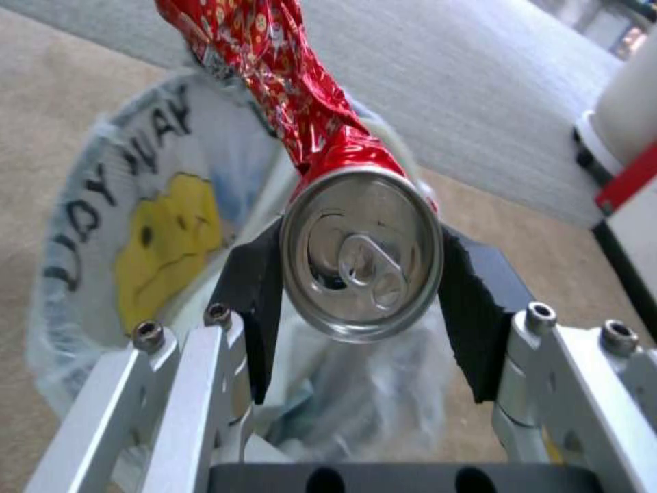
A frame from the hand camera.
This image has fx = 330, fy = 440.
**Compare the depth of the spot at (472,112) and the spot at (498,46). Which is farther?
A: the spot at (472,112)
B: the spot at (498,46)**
B

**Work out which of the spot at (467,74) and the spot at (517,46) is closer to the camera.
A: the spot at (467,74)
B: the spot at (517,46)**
A

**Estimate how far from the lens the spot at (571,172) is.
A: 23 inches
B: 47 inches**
B

